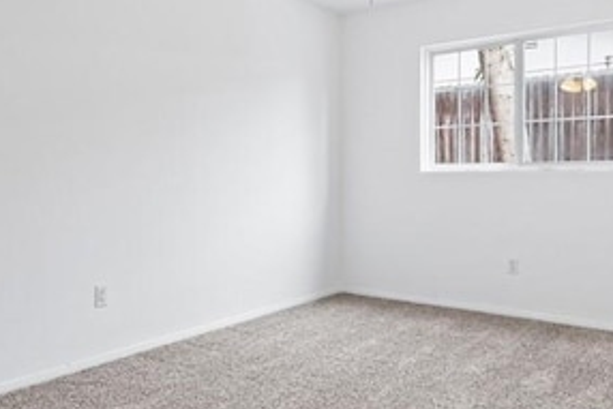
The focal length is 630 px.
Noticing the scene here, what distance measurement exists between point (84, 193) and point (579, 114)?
318 cm

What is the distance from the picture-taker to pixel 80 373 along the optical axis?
10.8ft

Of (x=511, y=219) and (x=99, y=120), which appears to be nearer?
(x=99, y=120)

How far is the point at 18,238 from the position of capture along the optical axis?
305cm

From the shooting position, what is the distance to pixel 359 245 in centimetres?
522

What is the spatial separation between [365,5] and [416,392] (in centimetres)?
315

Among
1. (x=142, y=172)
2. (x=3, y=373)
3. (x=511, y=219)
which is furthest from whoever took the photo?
(x=511, y=219)

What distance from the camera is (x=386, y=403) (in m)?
2.83

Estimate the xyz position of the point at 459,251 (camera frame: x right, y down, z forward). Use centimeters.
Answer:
(114, 34, 465)

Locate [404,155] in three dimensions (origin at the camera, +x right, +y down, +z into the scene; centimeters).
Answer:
(77, -40, 492)

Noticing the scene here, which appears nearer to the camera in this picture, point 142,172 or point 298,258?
point 142,172

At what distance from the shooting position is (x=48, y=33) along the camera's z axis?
3102 millimetres

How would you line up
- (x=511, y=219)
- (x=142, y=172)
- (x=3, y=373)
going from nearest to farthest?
(x=3, y=373), (x=142, y=172), (x=511, y=219)

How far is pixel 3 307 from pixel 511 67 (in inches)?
141

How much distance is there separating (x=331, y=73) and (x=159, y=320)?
244 centimetres

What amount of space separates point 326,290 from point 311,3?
2.30m

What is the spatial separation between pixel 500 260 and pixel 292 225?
153cm

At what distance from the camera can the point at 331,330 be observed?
4.07 meters

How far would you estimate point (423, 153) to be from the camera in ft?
15.9

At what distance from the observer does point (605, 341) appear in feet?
12.2

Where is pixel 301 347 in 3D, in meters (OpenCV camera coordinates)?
(-0.02, 0.81, 3.71)

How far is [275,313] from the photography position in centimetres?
454

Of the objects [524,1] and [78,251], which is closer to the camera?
[78,251]
